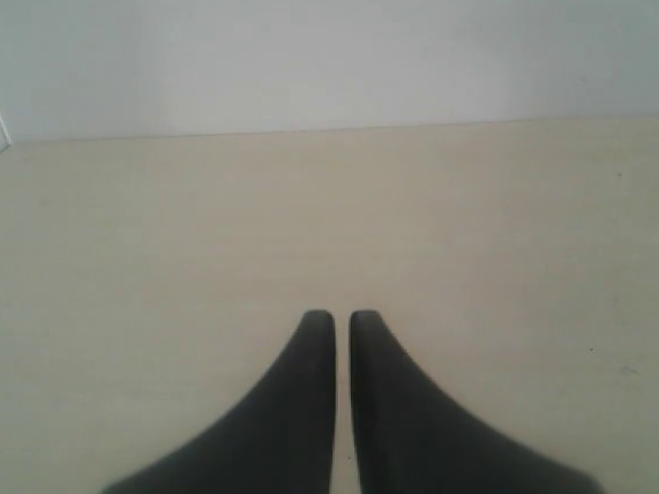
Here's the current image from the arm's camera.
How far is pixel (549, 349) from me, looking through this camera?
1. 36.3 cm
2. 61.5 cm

1

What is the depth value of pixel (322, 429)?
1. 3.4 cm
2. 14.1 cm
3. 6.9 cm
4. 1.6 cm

3

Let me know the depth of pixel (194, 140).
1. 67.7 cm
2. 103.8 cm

1

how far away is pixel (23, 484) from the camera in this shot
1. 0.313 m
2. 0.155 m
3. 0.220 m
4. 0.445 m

1

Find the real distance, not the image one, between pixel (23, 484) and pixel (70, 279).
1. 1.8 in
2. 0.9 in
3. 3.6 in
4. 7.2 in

4

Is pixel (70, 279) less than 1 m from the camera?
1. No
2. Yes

2

